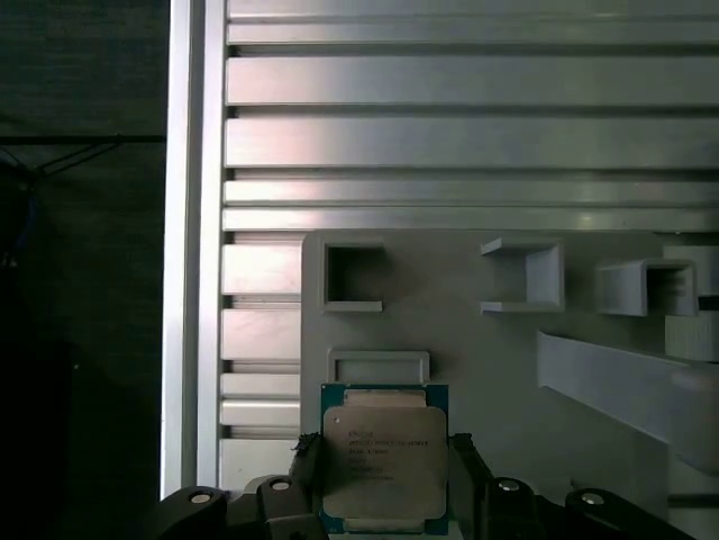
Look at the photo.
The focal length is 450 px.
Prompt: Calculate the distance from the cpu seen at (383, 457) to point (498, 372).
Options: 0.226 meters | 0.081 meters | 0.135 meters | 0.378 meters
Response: 0.135 meters

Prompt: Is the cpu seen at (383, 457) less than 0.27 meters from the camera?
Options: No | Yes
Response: Yes

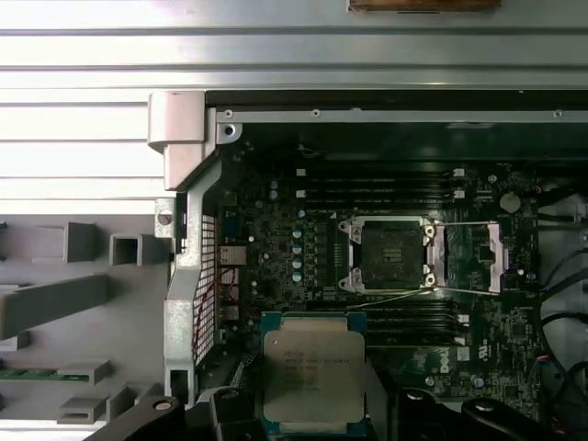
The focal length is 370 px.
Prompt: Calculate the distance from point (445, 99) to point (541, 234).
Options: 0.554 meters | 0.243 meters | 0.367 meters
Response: 0.243 meters

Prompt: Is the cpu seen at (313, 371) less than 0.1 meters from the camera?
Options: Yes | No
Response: No

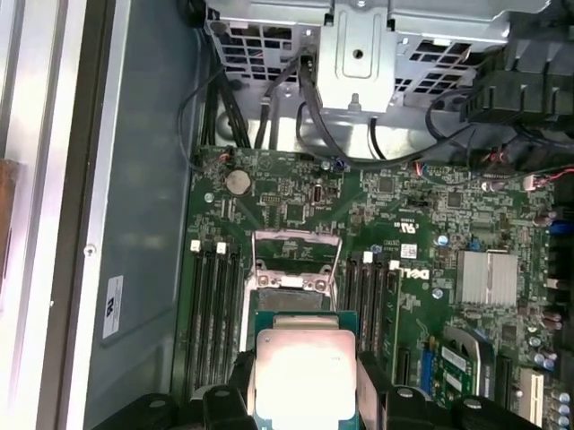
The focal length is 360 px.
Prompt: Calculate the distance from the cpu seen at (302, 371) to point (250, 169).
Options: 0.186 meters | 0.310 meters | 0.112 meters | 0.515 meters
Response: 0.186 meters

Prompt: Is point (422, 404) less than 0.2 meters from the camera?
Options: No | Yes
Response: Yes

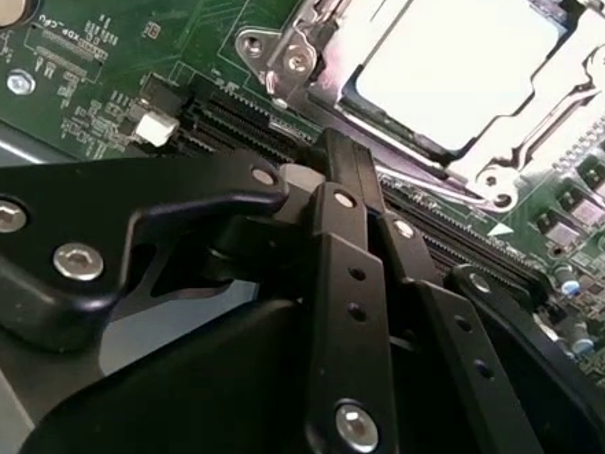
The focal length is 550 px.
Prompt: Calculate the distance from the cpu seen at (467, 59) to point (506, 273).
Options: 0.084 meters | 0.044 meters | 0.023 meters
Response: 0.084 meters

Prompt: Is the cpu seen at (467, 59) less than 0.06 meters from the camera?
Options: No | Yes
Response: No

